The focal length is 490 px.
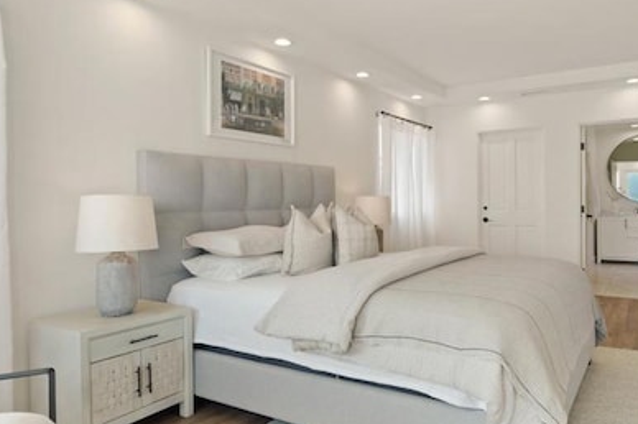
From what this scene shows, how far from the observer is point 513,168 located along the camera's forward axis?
6092mm

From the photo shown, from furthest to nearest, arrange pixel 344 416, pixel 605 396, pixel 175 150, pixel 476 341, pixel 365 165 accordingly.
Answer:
pixel 365 165 → pixel 175 150 → pixel 605 396 → pixel 344 416 → pixel 476 341

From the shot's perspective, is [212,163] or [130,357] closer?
[130,357]

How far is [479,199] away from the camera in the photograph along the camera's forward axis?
20.5 ft

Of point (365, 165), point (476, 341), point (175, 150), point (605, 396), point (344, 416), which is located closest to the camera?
point (476, 341)

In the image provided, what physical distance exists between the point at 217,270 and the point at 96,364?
2.75ft

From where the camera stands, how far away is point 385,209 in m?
4.83

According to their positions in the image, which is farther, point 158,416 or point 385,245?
point 385,245

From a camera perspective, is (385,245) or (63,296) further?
(385,245)

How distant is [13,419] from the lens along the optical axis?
1586 mm

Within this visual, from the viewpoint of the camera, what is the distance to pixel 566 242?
18.2 ft

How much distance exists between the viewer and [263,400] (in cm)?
251

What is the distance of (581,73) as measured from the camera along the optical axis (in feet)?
16.3

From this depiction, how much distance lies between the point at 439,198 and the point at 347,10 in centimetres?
365

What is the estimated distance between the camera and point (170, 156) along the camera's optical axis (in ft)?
10.4

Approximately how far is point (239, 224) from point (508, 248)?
4.00 meters

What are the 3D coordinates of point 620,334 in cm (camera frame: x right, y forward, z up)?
(259, 395, -105)

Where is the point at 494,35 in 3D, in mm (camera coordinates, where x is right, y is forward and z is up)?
(1481, 3958, 1486)

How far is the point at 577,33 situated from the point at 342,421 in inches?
141

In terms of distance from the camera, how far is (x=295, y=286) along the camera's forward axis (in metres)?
2.45

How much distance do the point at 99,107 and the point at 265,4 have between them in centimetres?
126

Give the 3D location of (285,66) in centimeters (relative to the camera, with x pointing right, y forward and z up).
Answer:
(-27, 417, 123)

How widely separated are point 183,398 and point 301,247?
3.44ft
